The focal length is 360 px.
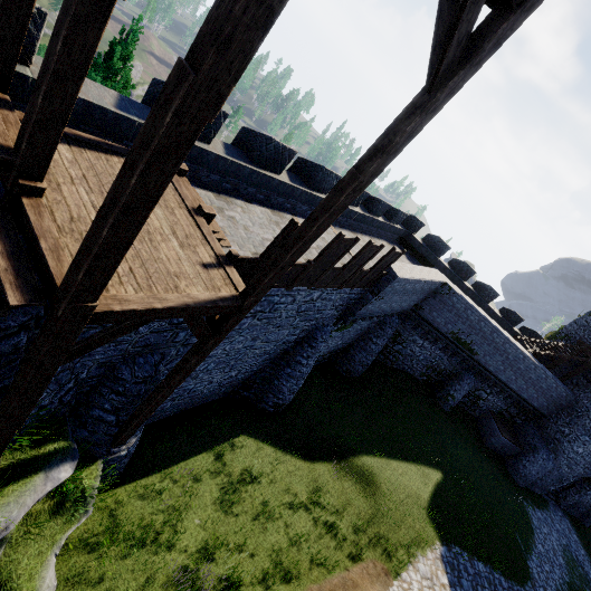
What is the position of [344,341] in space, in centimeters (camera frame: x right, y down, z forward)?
(302, 279, 2143)

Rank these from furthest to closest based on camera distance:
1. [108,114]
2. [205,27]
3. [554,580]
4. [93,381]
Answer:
[554,580]
[93,381]
[108,114]
[205,27]

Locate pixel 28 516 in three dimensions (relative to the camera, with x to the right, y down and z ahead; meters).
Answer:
(-5.55, 4.62, 7.63)

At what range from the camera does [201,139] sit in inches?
371

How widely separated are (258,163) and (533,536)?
89.6 feet

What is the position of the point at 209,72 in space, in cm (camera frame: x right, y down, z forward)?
(-65, -171, 283)

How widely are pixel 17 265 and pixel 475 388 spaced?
28731 millimetres

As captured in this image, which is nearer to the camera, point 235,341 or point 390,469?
point 235,341

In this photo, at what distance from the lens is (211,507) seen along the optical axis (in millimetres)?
11846

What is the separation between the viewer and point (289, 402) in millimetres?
18285

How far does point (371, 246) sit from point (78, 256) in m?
8.50

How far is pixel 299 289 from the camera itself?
1088cm

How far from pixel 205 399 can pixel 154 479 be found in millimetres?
3985

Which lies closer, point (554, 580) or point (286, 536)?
point (286, 536)

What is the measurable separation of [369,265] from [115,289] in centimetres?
1255

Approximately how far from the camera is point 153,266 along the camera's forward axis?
229 inches

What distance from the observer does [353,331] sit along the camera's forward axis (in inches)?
804

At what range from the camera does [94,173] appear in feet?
20.9

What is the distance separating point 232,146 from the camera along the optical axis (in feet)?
35.6

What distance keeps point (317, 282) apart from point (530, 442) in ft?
87.3

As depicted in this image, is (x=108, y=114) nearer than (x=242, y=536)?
Yes

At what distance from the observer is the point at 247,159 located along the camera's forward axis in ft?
36.2

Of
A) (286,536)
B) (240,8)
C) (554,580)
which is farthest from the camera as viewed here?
(554,580)
